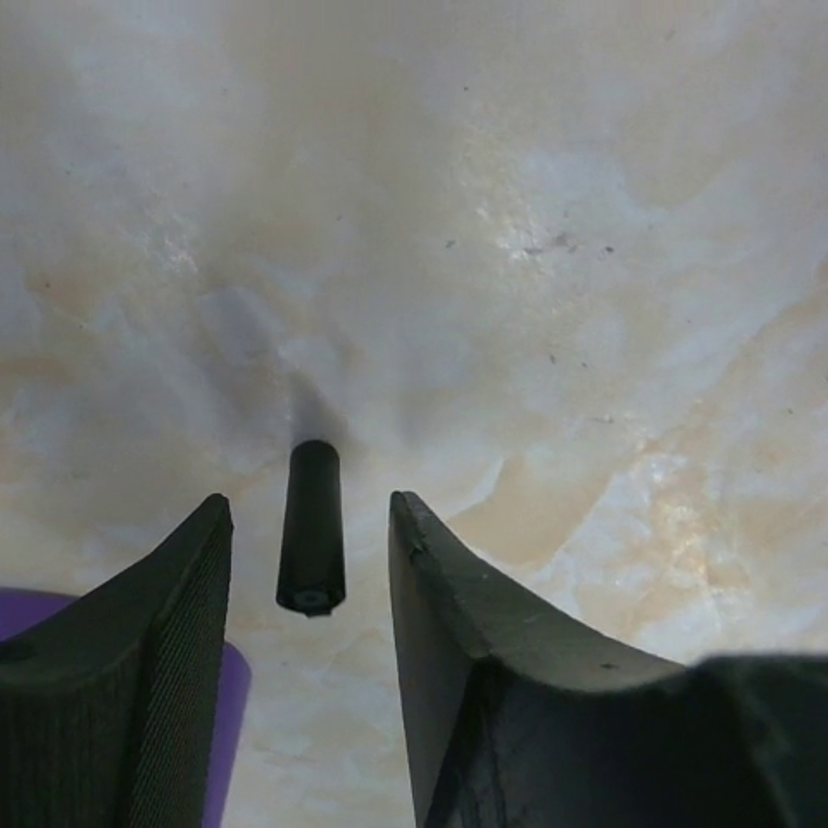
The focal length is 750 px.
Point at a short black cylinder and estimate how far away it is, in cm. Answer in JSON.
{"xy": [311, 564], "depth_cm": 13.1}
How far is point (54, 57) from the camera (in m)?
0.12
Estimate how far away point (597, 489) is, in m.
0.17
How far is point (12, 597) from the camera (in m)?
0.19
